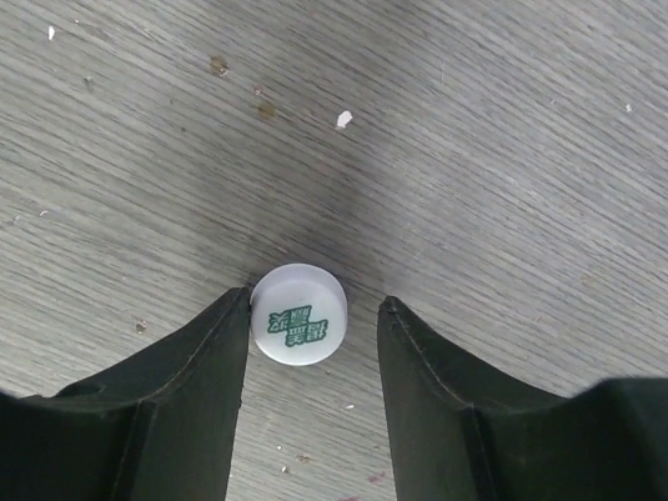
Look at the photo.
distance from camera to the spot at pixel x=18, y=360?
Roughly 15.6 centimeters.
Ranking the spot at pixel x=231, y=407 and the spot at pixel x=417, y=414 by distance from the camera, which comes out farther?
The spot at pixel x=231, y=407, by depth.
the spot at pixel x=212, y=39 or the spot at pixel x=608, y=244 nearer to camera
The closer one is the spot at pixel x=212, y=39.
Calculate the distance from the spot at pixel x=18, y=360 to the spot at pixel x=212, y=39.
Best guess: 12.0 centimeters.
